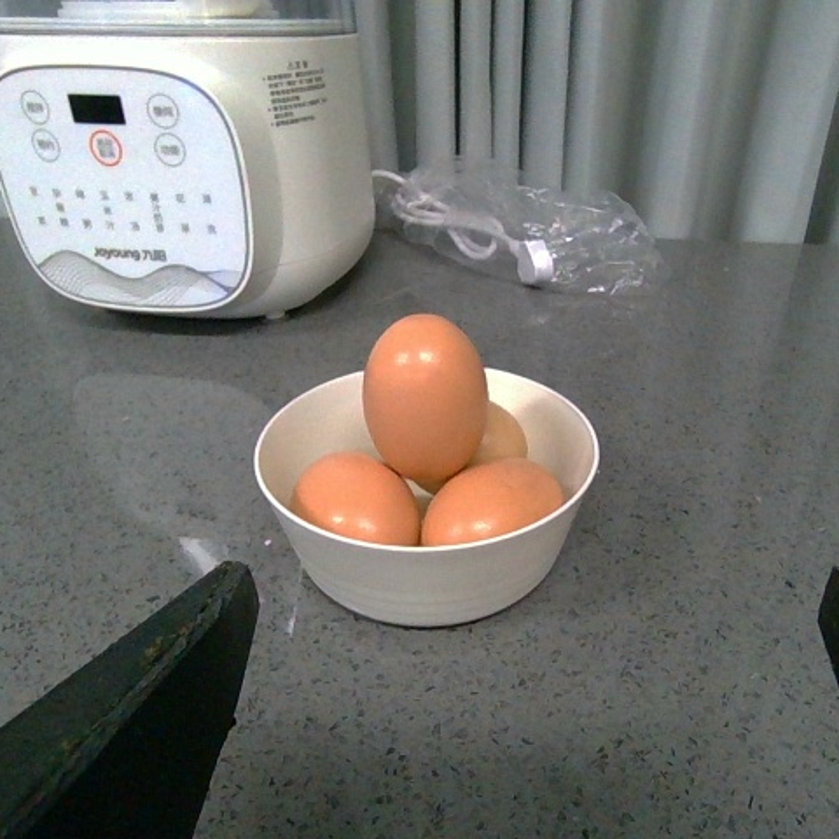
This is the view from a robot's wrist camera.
Q1. If this scene were split into depth-ordered layers for compositing, would the layer for the egg located at (350,493) sit above the layer for the white rice cooker located at (179,140)?
A1. yes

Q2. With 12 o'clock as straight ahead, which is closer to the direction of the white rice cooker located at (179,140) for a viewer in front of the camera looking back at it: 9 o'clock or 3 o'clock?
A2. 3 o'clock

Q3. After turning this image a quarter turn clockwise, is the egg located at (350,493) above or below the white rice cooker located at (179,140)?
A3. below

